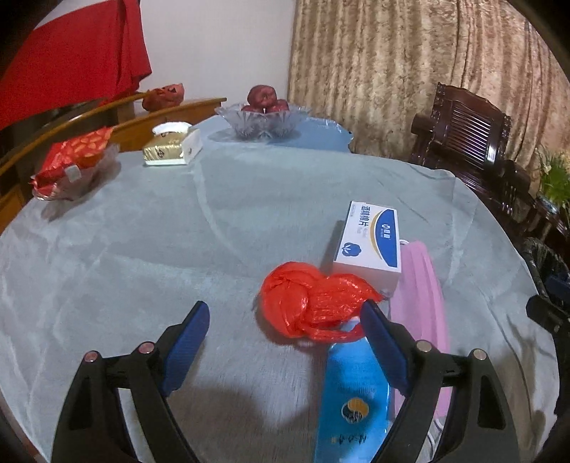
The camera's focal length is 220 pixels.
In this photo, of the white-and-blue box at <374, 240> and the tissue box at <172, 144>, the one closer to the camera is the white-and-blue box.
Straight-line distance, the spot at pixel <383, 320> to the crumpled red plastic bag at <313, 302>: 1.9 inches.
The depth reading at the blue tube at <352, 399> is 4.3 inches.
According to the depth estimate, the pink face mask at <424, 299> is 6.3 inches from the camera.
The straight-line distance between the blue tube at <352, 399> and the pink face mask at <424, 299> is 4.2 inches.
